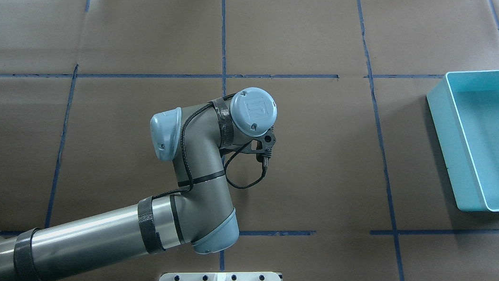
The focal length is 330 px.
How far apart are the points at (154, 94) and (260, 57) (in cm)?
30.8
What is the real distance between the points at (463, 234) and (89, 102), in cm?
95.7
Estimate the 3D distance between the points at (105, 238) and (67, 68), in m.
0.597
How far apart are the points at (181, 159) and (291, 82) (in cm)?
48.6
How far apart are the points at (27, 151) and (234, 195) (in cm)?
52.2
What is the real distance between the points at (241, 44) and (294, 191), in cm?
42.4
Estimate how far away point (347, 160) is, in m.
0.821
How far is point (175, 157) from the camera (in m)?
0.500
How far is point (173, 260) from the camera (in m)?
0.735
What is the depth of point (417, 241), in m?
0.758
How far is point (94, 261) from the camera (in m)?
0.460
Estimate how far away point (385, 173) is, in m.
0.807
